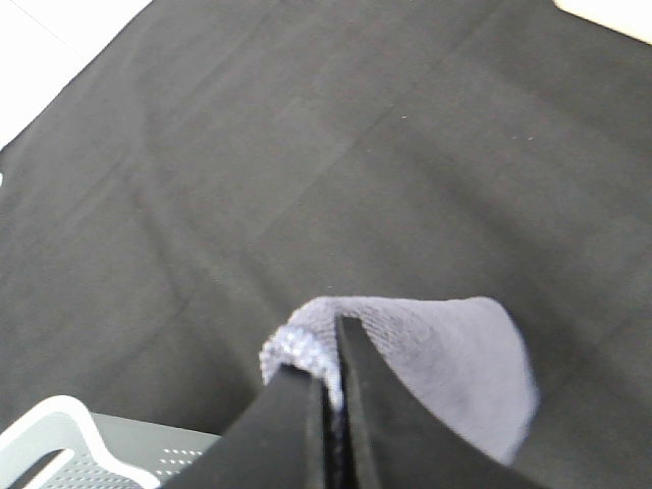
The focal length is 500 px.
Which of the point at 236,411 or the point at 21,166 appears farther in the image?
the point at 21,166

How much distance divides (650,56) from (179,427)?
57.8cm

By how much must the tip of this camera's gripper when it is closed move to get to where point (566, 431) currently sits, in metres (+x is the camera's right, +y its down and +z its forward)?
(0.178, 0.122, 0.251)

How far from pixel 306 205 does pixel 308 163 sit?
56mm

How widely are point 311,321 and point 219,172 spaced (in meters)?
0.568

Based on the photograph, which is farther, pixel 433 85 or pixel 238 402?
pixel 433 85

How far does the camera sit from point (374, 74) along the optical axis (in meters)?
0.606

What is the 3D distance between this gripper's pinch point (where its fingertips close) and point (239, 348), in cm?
42.9

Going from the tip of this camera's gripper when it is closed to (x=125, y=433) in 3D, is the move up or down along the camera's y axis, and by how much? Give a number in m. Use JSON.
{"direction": "down", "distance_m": 0.119}

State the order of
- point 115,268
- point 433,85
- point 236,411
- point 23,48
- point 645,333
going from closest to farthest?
point 645,333, point 236,411, point 433,85, point 115,268, point 23,48

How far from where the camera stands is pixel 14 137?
37.51 inches

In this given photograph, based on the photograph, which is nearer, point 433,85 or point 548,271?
point 548,271

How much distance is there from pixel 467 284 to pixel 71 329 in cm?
50.6

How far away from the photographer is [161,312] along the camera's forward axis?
60.0 centimetres

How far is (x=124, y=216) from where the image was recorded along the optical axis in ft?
2.315

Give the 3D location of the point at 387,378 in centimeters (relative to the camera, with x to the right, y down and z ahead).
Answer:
(1.1, 2.7, 8.8)

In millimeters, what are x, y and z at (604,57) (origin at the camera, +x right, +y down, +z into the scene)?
(266, -156, 481)

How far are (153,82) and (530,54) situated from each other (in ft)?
1.872

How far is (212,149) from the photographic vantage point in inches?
26.85

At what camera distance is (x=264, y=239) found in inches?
22.67

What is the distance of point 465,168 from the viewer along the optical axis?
1.638 feet

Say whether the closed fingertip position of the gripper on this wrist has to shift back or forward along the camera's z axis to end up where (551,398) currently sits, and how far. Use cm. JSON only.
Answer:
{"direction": "forward", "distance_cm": 26.4}

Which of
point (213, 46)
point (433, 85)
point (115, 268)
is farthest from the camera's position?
point (213, 46)

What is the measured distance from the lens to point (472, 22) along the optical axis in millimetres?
571

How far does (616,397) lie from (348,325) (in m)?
0.345

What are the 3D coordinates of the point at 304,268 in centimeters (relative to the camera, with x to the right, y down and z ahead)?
(-2.1, 4.9, 53.5)

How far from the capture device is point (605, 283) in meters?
0.401
